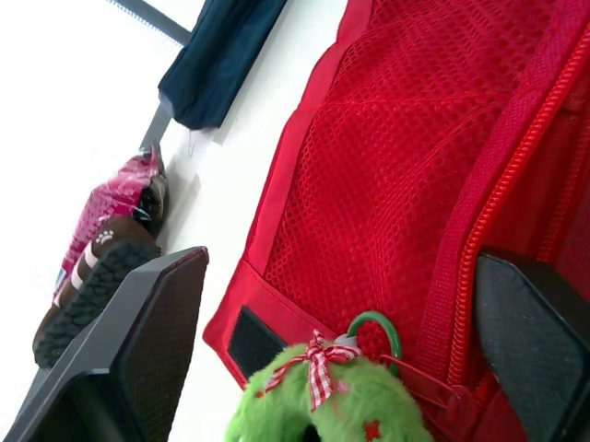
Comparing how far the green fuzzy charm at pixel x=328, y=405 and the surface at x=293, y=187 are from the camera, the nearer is the green fuzzy charm at pixel x=328, y=405.
